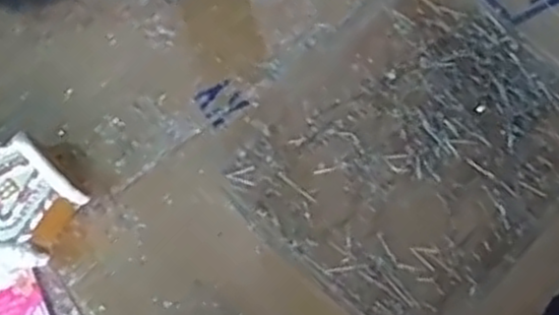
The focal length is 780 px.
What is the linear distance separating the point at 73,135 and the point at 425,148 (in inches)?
8.65

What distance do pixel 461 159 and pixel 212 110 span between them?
0.158m

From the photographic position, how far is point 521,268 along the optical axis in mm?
453

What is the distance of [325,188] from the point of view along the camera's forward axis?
473 mm

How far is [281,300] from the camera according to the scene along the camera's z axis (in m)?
0.462

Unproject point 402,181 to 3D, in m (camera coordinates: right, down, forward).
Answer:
(0.075, 0.015, 0.472)

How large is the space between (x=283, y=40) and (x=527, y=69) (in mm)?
156

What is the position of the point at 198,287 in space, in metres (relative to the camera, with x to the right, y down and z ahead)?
(-0.048, 0.077, 0.468)

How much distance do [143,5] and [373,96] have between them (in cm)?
16.3

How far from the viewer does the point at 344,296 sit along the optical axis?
0.458 meters

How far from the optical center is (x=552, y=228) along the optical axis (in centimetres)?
45.8

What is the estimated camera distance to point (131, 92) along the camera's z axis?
50.1 cm

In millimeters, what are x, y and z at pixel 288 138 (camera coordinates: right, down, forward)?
(6, -12, 483)

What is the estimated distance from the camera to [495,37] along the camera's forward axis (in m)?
0.486

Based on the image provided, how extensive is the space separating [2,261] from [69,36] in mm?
151

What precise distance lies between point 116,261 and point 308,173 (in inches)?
4.98

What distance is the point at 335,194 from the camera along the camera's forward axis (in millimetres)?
472

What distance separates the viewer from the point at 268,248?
0.467 meters
